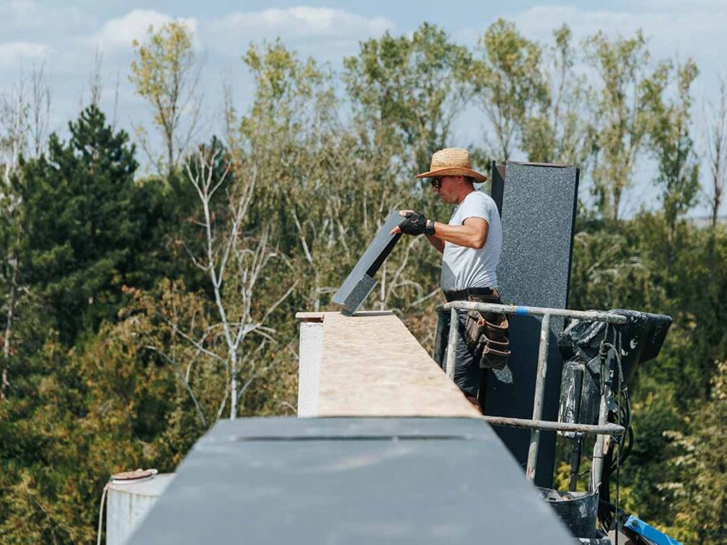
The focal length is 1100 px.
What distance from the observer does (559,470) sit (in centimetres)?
3082

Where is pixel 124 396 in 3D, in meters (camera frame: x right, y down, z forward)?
(-7.06, 3.68, 32.49)

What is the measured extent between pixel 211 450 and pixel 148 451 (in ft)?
97.0

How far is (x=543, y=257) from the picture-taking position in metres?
6.53

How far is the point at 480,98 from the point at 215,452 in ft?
137

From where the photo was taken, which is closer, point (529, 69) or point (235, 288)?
point (235, 288)

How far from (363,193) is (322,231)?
1871mm

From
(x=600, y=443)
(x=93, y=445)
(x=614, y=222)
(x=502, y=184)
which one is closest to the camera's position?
(x=600, y=443)

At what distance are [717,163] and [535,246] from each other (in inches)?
1366

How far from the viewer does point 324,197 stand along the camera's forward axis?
118ft

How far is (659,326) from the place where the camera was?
18.2ft

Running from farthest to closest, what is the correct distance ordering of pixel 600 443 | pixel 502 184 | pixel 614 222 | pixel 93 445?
pixel 614 222 → pixel 93 445 → pixel 502 184 → pixel 600 443

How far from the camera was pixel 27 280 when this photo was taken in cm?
3487

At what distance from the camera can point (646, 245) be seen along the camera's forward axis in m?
37.8

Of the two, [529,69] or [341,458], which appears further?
[529,69]

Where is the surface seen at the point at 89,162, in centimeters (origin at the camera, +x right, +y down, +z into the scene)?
(-914, -368, 3663)

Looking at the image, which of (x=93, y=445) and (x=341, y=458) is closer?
(x=341, y=458)

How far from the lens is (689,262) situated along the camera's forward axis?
115 feet

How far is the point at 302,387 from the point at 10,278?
30924 mm

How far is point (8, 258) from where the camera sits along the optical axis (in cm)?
3421

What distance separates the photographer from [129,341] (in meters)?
32.4

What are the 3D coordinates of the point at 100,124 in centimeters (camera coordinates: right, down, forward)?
(-882, -499, 3688)

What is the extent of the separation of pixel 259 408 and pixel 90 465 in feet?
16.9
